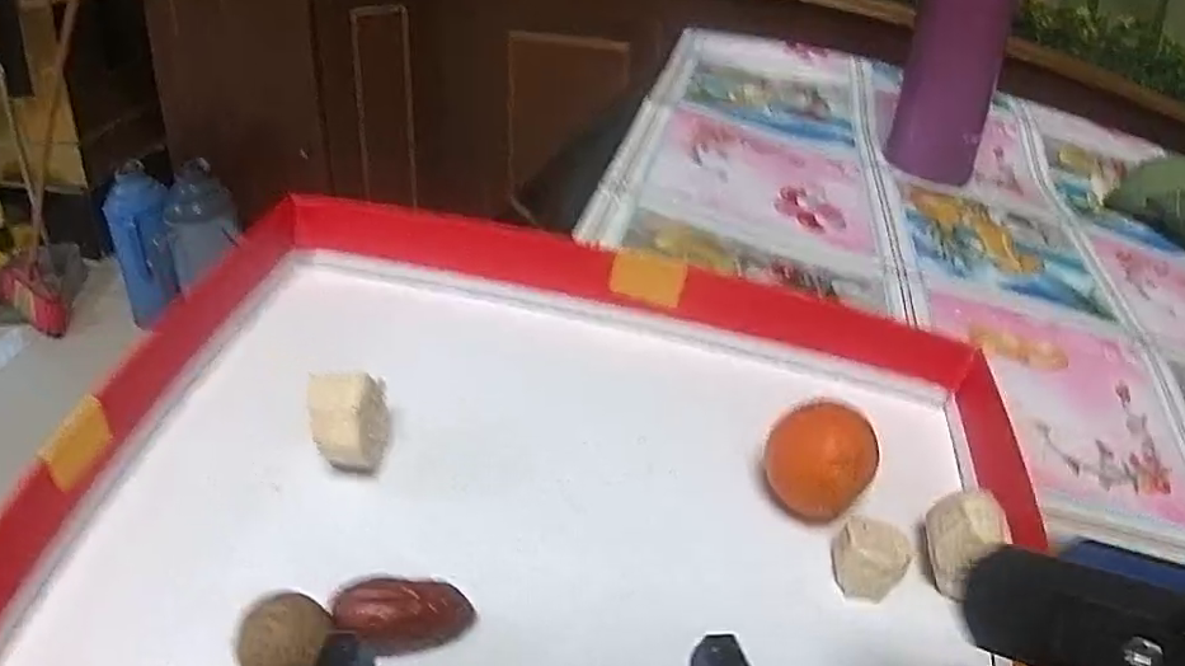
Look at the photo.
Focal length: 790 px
When the glossy dark red date is dragged toward the photo's centre, which side of it leads, right or left? Answer in JSON.
Answer: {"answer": "right"}
To hold on to the round tan fruit located at (283,641) for as long as possible while panning, which way should the camera go, right or left? Answer in JSON.
Answer: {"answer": "left"}
